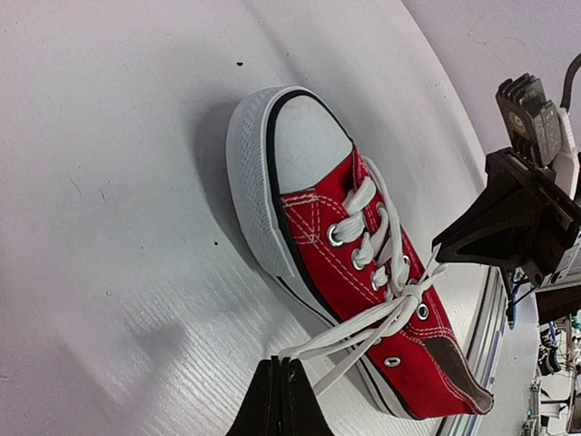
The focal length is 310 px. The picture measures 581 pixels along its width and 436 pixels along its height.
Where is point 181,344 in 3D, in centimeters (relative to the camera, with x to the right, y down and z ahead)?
(-4.4, 5.8, 12.2)

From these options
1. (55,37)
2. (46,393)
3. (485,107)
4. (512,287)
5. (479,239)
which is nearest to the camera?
(46,393)

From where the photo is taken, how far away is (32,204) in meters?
0.096

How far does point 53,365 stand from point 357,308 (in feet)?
0.441

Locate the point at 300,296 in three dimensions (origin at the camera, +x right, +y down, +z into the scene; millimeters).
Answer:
(9, 42, 151)

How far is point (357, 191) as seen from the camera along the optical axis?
0.154 metres

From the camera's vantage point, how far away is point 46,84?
10.6cm

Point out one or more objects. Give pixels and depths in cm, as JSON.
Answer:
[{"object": "knot", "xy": [413, 292], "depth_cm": 14.5}]

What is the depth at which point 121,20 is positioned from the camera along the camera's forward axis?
136 millimetres

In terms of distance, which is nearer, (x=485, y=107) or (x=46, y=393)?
(x=46, y=393)

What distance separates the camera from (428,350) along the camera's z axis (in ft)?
0.481

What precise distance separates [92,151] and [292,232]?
0.096 m

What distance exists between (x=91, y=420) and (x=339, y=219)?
13.9 centimetres

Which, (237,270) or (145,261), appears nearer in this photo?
(145,261)

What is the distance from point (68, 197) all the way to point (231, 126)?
79 mm

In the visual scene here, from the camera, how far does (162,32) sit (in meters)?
0.152

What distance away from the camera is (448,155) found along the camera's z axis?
38.4 centimetres

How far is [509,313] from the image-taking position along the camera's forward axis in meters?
0.423
